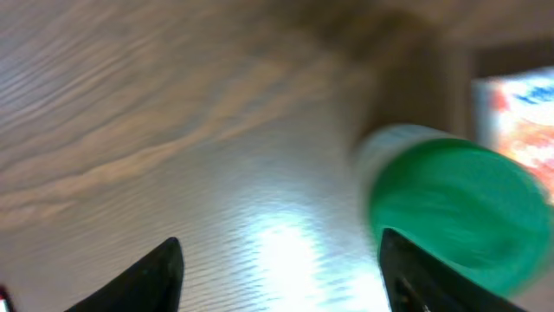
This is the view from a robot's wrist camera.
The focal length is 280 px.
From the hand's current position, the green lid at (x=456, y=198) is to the right.
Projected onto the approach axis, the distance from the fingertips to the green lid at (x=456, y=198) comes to 1.7 cm.
